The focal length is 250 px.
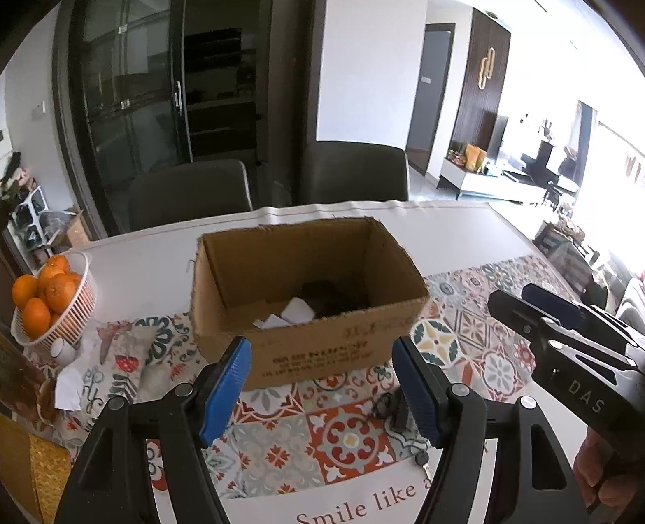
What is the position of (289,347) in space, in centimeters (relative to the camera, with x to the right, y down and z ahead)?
(-3.1, 8.1, 22.9)

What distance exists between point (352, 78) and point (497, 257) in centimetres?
116.4

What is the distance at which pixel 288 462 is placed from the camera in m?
0.228

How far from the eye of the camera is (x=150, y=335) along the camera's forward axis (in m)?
0.303

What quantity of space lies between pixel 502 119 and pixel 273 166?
279.5cm

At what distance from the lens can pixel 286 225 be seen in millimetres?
312

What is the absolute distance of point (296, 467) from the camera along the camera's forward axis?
0.733 ft

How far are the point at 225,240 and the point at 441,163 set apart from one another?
292.5 cm

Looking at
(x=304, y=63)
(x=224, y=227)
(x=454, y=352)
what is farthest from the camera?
(x=304, y=63)

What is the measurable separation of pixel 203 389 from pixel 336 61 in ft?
4.772

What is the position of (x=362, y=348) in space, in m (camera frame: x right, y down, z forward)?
(0.046, 0.097, 0.271)

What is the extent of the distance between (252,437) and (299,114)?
5.017 ft

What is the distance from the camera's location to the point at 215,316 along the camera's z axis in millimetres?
295

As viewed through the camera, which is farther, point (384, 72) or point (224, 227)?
point (384, 72)

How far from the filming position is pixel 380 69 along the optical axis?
1.090m

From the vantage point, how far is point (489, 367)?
1.079 ft

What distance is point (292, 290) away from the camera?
1.284 ft

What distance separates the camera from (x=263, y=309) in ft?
1.262

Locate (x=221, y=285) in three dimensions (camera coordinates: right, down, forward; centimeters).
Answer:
(-14.5, 3.3, 34.4)

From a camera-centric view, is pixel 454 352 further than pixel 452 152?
No

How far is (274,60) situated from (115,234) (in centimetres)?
157.3

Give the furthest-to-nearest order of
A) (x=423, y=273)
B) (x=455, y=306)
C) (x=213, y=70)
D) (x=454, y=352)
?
1. (x=213, y=70)
2. (x=423, y=273)
3. (x=455, y=306)
4. (x=454, y=352)

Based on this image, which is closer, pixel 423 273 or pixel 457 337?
pixel 457 337
